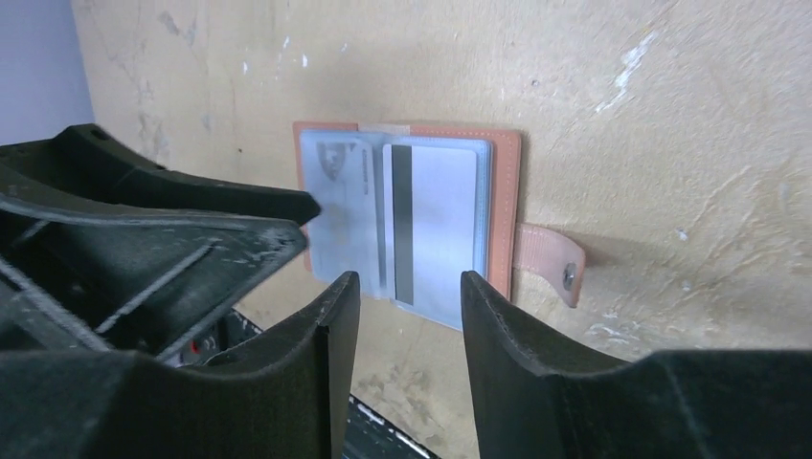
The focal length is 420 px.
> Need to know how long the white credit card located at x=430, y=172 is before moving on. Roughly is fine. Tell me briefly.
around 89 mm
